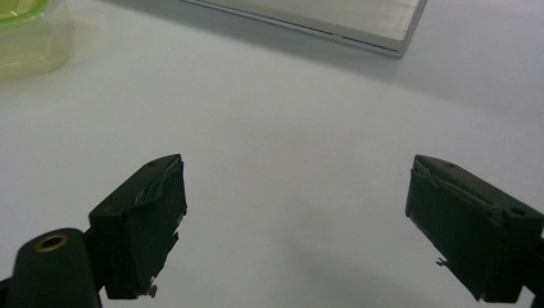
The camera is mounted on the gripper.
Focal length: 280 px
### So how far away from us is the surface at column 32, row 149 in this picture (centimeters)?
about 18.5 centimeters

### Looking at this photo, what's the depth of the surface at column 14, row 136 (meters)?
about 0.192 meters

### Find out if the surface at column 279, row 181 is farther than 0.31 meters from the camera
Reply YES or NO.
NO

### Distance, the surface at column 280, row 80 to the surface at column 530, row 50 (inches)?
about 9.0 inches

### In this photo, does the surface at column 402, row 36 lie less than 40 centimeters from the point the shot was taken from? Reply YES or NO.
YES

